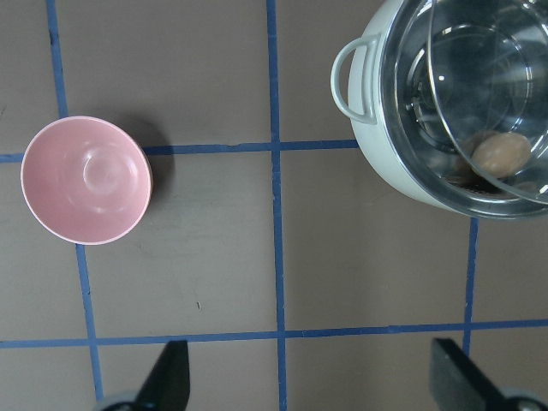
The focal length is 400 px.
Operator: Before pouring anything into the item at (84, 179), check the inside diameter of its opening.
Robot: about 12.6 centimeters
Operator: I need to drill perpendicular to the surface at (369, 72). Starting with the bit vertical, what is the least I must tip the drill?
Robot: about 77 deg
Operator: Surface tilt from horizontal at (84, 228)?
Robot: about 63 deg
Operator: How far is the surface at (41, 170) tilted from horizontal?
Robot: about 58 deg
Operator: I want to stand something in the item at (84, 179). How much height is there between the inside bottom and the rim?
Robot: about 4.6 centimeters
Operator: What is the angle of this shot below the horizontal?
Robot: about 79 deg
